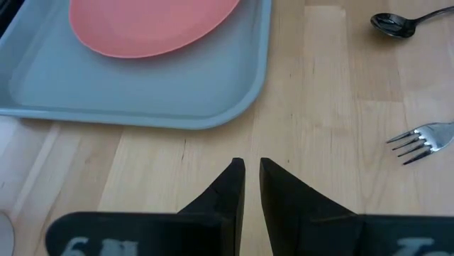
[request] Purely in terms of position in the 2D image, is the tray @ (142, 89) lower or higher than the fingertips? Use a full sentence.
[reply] The tray @ (142, 89) is higher in the 2D image.
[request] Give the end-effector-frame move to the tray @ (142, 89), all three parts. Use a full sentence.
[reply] My fingers reach the tray once I move 11.4 centimetres to the left, 0.7 centimetres up and 17.5 centimetres forward.
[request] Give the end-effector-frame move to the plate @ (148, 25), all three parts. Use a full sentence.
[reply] My fingers reach the plate once I move 12.0 centimetres to the left, 8.2 centimetres up and 24.3 centimetres forward.
